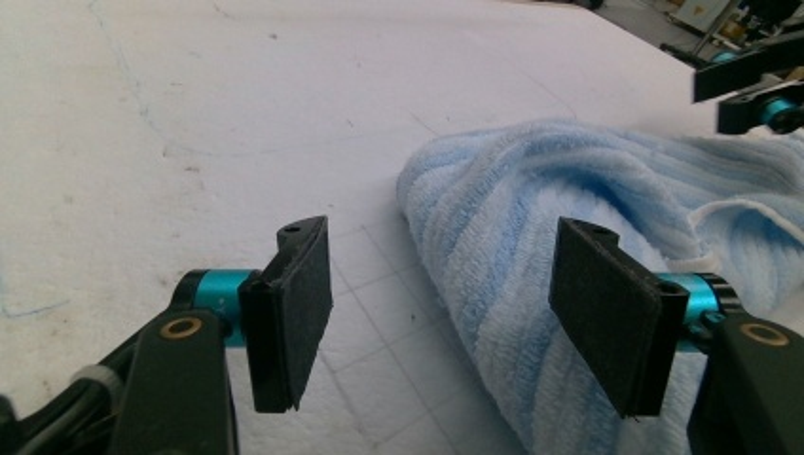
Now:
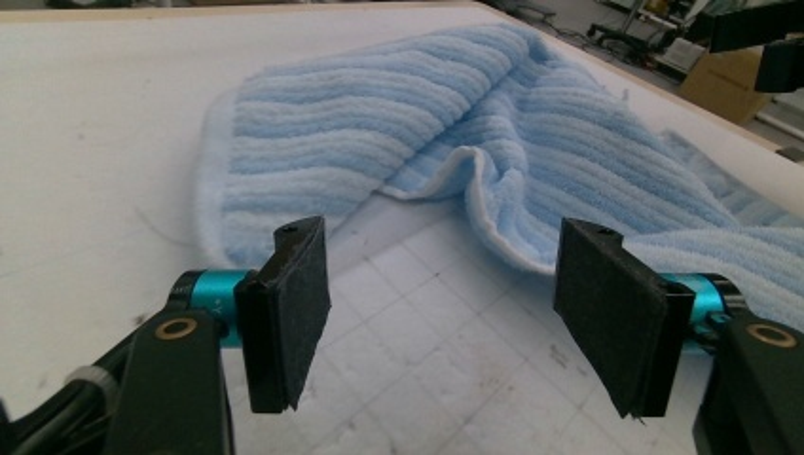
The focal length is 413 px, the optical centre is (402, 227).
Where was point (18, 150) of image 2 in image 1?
[328, 68]
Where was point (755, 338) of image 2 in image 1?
on the gripper
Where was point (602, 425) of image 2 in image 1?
hidden
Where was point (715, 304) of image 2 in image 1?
on the gripper
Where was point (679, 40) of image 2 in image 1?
hidden
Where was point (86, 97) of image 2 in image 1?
[347, 40]
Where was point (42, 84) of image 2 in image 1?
[318, 28]
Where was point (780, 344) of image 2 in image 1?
on the gripper
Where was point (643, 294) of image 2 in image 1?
on the gripper
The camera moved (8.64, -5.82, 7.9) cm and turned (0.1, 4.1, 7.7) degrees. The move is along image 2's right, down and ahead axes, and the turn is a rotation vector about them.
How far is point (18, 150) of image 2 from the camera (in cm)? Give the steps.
Match in image 1: (328, 68)
Lens distortion: small
With the camera's turn undone = (328, 68) rotated by (-0.1, -4.1, -7.7) degrees = (276, 80)
Disparity in x = 276 − 18 = 258 px
Pixels from centre = 276 − 402 = -126 px
Depth = (focal length × move right − pixels from centre × move ahead) / disparity = (413 × 8.64 − (-126) × 7.9) / 258 = (3568.32 − (-995.4)) / 258 = 4563.72 / 258 = 17.7 cm
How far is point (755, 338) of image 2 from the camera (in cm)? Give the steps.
Match in image 1: it moves with the camera, so can't triangulate
Depth ≈ 6.2 cm
